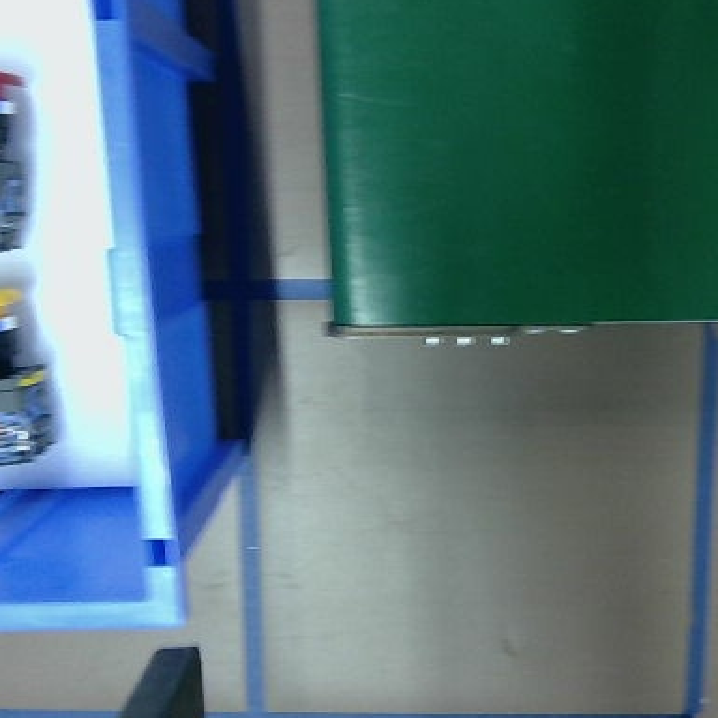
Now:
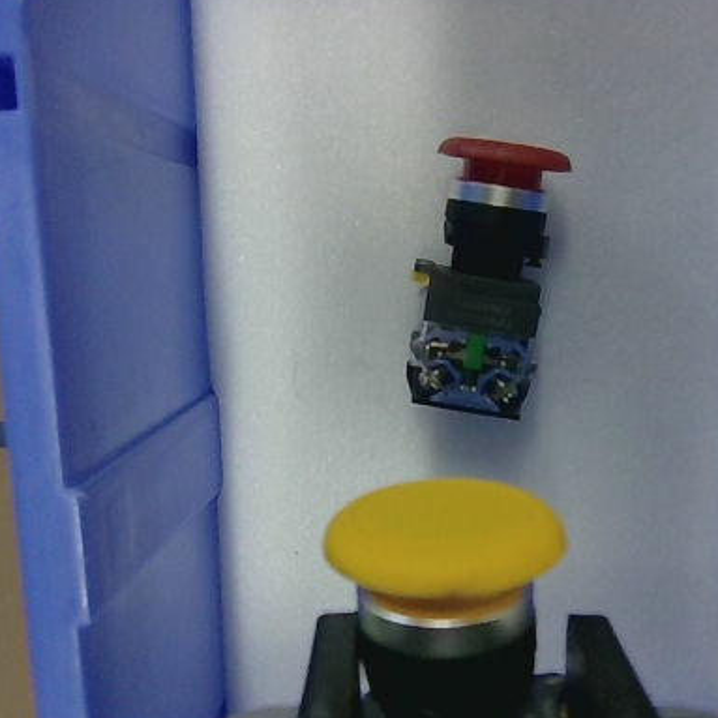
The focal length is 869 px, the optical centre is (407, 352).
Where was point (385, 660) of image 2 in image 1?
moved
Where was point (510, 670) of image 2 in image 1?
on the gripper
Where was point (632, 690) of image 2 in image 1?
on the gripper
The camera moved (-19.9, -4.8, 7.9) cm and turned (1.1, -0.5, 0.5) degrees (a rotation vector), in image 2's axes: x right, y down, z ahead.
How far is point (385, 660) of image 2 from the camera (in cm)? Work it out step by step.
Match in image 1: it moved, so can't triangulate
Depth ≈ 13.9 cm
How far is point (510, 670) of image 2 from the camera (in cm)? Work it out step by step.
Match in image 1: it moves with the camera, so can't triangulate
Depth ≈ 13.5 cm
